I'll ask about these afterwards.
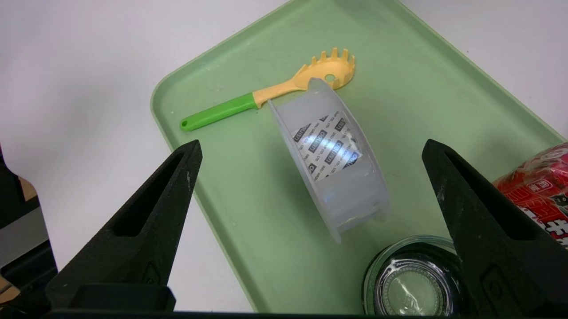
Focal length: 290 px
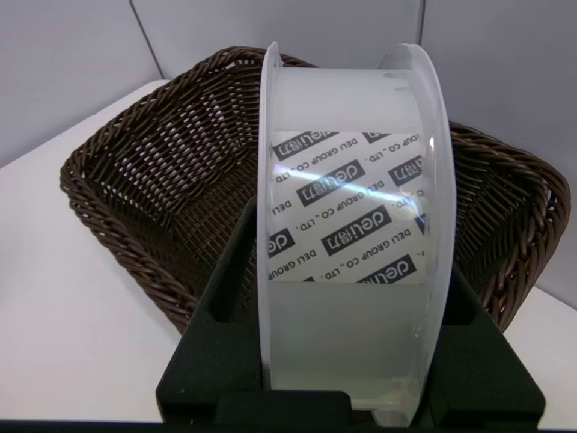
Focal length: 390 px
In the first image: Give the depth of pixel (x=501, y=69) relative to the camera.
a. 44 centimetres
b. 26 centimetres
b
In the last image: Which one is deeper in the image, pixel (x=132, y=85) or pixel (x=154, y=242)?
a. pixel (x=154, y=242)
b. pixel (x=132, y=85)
b
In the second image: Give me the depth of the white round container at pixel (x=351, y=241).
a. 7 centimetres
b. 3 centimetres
a
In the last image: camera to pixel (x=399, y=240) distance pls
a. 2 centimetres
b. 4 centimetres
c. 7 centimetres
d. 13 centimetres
c
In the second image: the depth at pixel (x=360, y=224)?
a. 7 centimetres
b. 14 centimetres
a
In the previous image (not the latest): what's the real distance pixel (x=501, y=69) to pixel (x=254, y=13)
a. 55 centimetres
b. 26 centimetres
b
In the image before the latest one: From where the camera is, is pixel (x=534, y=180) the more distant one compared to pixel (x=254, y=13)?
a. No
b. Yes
a
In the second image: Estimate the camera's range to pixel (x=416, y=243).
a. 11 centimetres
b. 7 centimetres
b
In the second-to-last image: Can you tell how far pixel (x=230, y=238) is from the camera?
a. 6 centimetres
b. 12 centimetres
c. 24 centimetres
c
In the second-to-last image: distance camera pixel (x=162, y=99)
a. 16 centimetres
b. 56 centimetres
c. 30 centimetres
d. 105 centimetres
c
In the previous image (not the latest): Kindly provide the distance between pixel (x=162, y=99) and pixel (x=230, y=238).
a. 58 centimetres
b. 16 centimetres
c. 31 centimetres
b
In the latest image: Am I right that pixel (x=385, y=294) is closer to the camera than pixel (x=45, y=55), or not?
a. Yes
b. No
a
